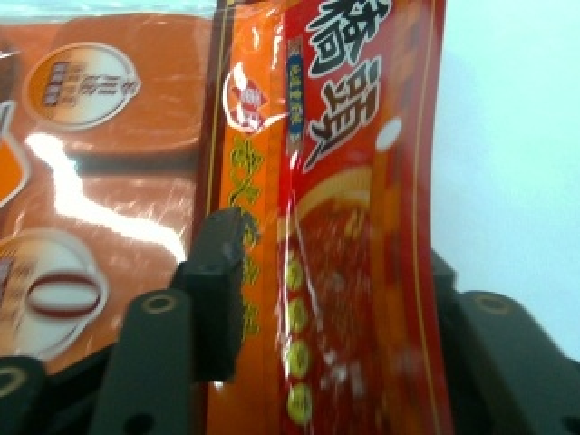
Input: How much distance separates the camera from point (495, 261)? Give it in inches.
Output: I'd estimate 5.4 in.
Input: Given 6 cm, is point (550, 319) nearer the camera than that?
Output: no
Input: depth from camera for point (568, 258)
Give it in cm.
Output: I'd estimate 14.0 cm.
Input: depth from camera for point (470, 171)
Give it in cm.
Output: That's 15.0 cm.
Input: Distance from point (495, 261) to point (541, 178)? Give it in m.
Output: 0.039 m
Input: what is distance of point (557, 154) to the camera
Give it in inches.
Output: 6.1 in from the camera.
